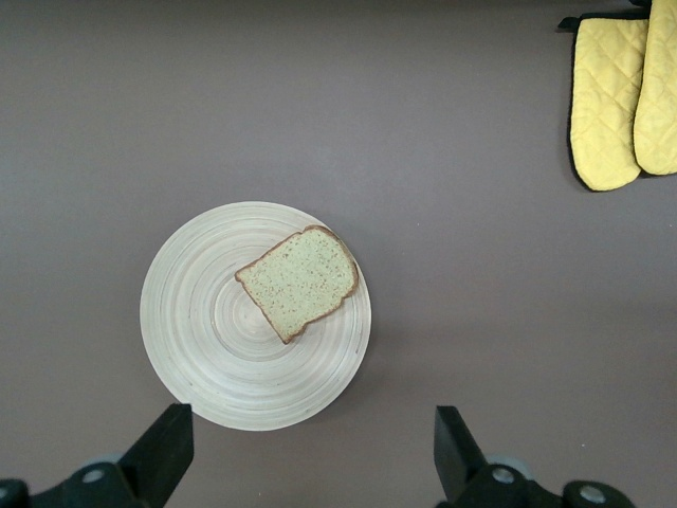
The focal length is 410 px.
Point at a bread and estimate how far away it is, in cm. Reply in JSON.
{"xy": [298, 283], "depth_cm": 52.3}
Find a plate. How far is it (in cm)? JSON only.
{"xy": [201, 340], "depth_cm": 55.7}
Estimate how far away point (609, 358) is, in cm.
55.3
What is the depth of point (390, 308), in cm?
56.4
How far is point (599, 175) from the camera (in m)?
0.532
